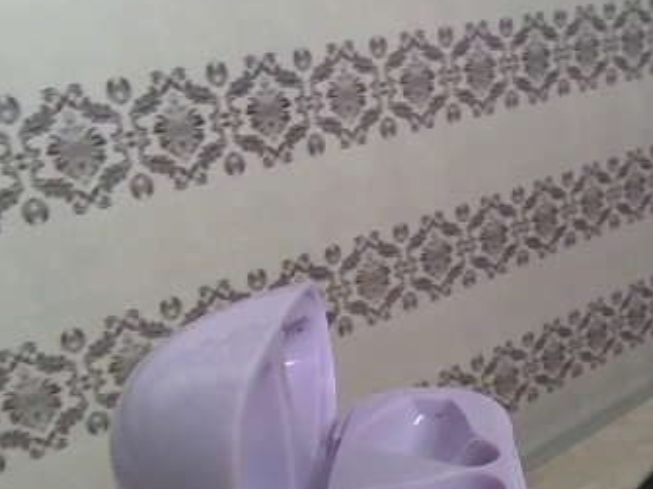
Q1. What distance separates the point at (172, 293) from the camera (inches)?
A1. about 19.3 in

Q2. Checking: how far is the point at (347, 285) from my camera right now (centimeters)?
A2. about 55.7 cm

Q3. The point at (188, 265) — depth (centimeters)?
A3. about 49.3 cm

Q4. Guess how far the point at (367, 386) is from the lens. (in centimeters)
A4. about 58.1 cm

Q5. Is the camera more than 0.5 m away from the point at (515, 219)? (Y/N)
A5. Y

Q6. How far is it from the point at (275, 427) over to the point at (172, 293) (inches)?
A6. about 16.8 in

